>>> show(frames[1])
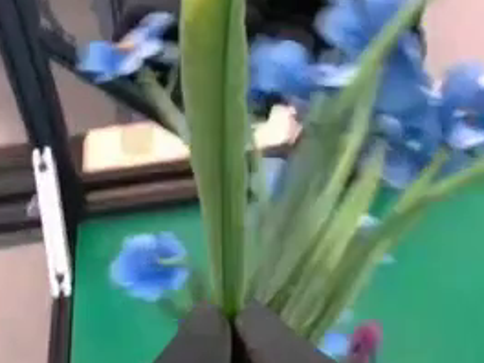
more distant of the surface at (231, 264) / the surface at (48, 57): surface at (48, 57)
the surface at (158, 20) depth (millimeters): 329
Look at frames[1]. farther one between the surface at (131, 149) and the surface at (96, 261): surface at (131, 149)
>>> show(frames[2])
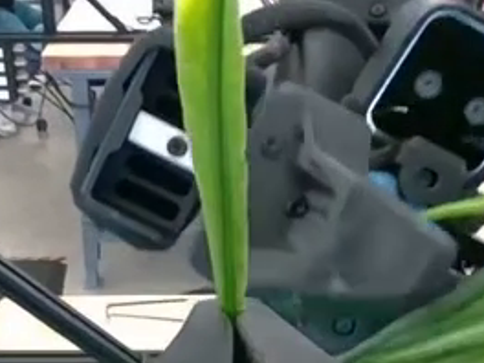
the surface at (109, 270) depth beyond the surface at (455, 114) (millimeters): 1857
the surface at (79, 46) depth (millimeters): 1722
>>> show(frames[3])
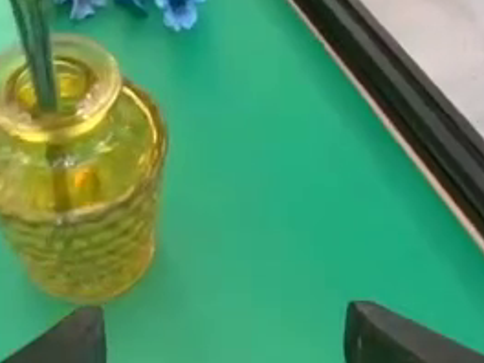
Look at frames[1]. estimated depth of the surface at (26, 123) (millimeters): 577
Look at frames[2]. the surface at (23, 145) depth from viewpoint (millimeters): 2995
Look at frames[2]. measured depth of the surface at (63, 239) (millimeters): 2265
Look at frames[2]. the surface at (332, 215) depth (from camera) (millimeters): 151
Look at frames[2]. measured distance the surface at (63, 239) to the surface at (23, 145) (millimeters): 947
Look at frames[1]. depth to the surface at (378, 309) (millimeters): 560
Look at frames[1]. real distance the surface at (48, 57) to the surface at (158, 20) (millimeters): 260
